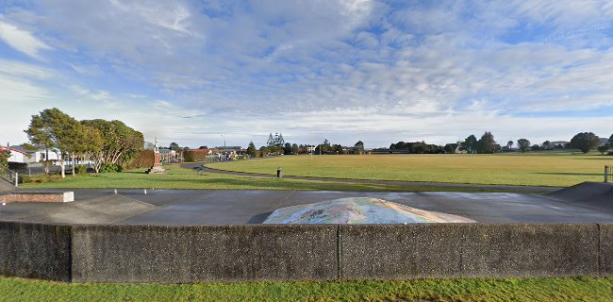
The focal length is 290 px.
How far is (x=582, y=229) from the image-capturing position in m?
5.11

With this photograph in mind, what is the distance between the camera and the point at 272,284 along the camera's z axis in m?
4.79

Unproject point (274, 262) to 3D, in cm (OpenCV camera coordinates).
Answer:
(-53, 188, 495)

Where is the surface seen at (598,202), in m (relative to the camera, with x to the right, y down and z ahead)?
(12.69, 2.23, 12.78)

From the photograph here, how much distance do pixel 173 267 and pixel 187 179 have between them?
67.4 ft

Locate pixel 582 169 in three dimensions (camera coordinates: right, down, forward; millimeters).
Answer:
(34866, 2324, 37156)

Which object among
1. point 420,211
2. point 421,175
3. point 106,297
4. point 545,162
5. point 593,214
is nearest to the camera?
point 106,297

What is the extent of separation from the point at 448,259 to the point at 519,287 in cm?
109

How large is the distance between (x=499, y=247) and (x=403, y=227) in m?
1.72

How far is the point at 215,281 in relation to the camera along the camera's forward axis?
493 cm

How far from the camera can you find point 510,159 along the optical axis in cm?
7262

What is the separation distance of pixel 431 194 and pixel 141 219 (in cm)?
1340

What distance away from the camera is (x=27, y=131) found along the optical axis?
85.3 ft

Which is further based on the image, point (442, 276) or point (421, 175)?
point (421, 175)

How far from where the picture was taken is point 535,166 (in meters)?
44.4

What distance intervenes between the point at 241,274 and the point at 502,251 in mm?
4472

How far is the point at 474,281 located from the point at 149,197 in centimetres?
1410

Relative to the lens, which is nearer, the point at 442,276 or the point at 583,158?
the point at 442,276

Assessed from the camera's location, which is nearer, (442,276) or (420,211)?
(442,276)

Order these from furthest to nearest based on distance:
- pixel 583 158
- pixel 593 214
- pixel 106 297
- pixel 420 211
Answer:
pixel 583 158, pixel 593 214, pixel 420 211, pixel 106 297

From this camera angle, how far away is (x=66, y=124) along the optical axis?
89.6 ft

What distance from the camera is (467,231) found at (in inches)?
198

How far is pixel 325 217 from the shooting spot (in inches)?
286
